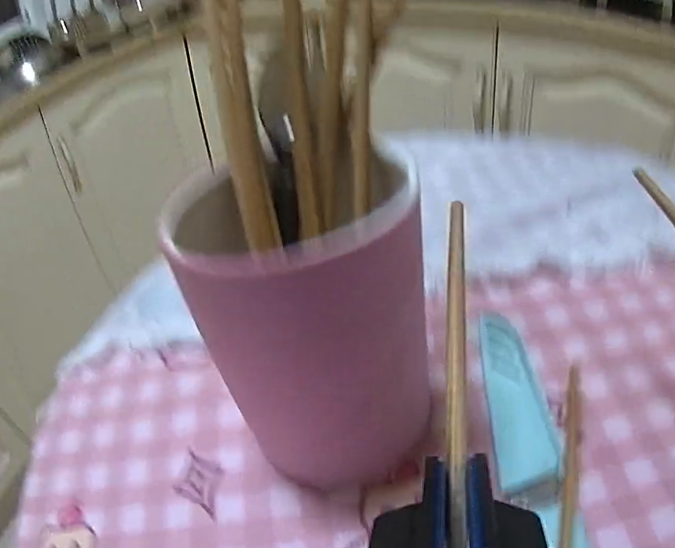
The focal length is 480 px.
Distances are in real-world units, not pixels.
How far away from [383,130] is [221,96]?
0.859 metres

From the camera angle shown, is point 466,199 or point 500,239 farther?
point 466,199

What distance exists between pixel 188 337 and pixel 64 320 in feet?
3.265

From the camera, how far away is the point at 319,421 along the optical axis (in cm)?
15.4

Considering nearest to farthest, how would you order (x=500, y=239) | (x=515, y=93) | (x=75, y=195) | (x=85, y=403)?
1. (x=85, y=403)
2. (x=500, y=239)
3. (x=515, y=93)
4. (x=75, y=195)

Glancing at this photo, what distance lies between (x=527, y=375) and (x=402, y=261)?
10.7 cm

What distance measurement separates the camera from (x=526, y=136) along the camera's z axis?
0.809 meters

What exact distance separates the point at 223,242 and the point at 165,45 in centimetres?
116.8

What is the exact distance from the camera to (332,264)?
119mm

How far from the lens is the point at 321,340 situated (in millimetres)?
133

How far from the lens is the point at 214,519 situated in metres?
0.176

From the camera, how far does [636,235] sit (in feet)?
0.897

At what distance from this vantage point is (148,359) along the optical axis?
0.844 feet

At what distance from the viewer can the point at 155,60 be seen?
1089 mm

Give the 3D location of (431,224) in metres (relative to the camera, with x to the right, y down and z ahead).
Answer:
(0.061, -0.033, 0.312)

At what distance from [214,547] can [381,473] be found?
0.247ft

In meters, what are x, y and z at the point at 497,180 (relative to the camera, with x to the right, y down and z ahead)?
(0.118, -0.074, 0.350)

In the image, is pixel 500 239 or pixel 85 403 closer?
pixel 85 403

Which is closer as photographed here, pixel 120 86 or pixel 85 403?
pixel 85 403

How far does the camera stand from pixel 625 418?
0.178 m

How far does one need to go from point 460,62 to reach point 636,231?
0.638 metres

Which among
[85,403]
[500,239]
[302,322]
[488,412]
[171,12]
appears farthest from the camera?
[171,12]

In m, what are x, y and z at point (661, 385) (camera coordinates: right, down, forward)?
(0.152, 0.050, 0.187)
